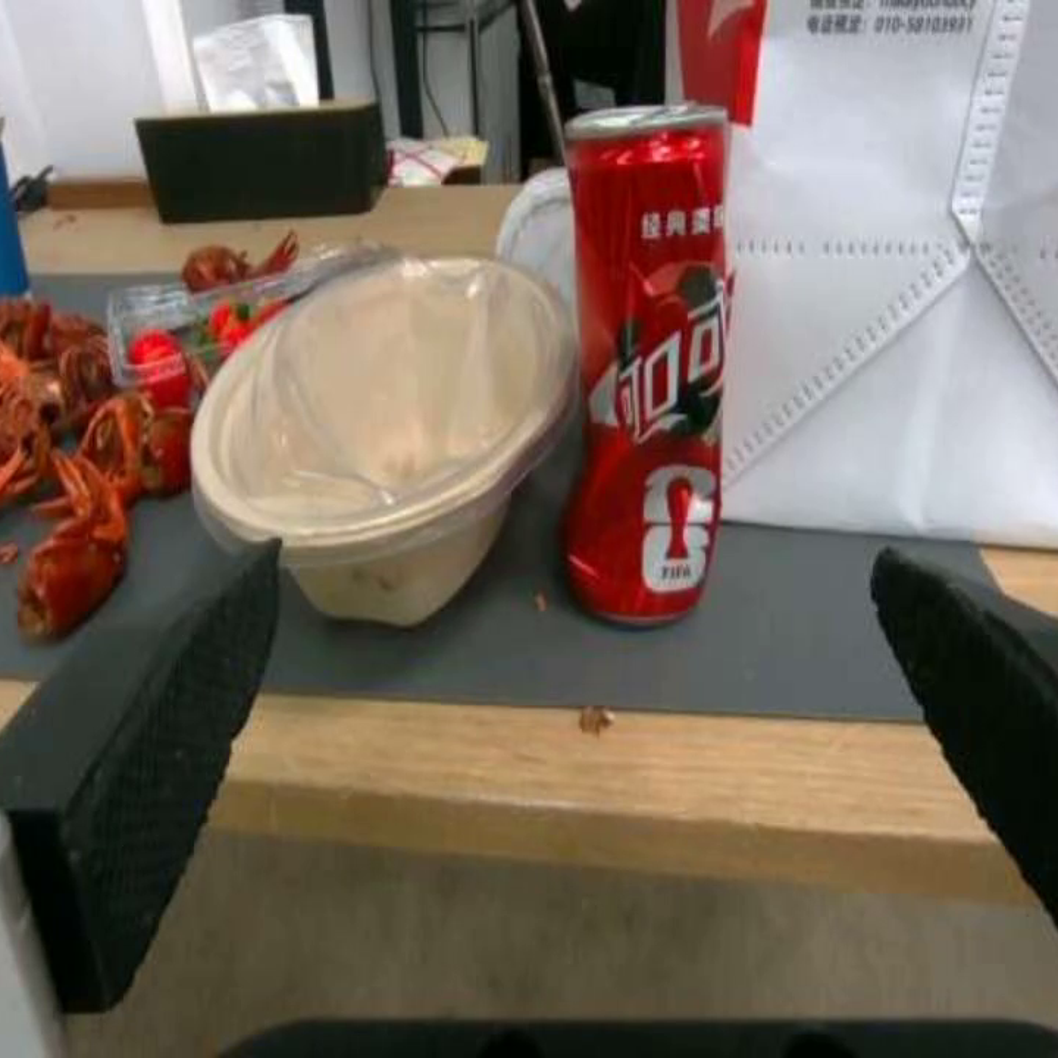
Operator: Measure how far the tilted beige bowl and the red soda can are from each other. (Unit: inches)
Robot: Close to 5.5 in.
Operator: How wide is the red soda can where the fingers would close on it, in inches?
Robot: Best guess: 1.9 in.
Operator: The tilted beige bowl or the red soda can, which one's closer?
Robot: The red soda can is nearer the lens.
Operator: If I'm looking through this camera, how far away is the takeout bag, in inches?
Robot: Somewhere near 10.8 in.
